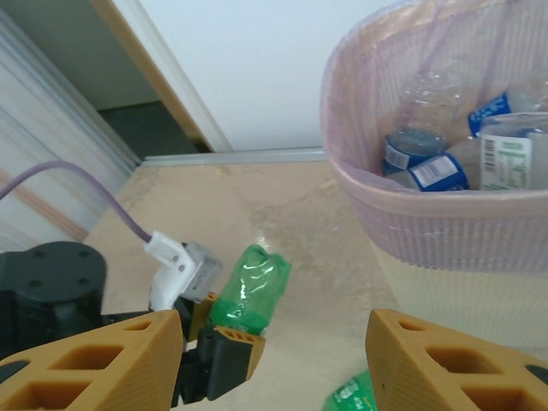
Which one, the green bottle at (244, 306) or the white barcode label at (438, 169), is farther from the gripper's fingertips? the white barcode label
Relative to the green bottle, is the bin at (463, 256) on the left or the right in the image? right
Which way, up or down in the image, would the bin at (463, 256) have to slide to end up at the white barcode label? up
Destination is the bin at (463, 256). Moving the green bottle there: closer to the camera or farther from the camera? closer
